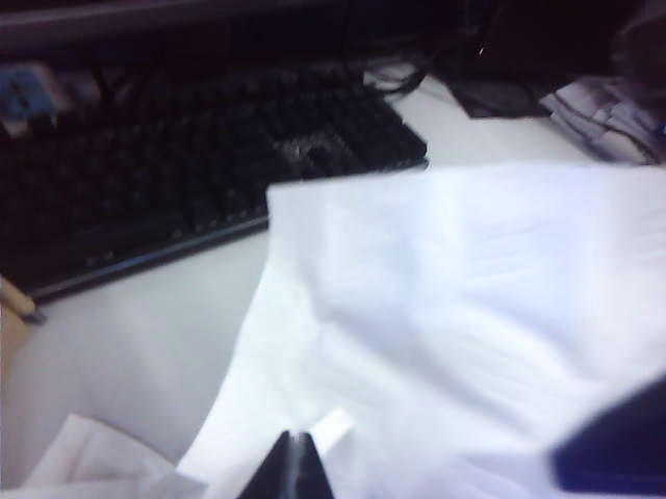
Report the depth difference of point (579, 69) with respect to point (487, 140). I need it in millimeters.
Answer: 103 millimeters
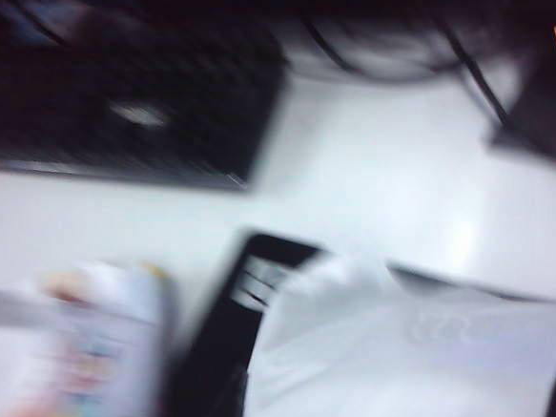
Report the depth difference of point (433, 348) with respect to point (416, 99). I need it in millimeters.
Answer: -142 millimeters
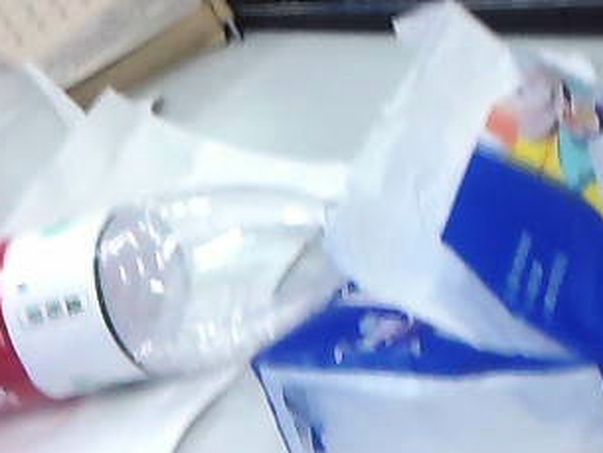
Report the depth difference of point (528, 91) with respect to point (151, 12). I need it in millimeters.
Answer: -313 millimeters
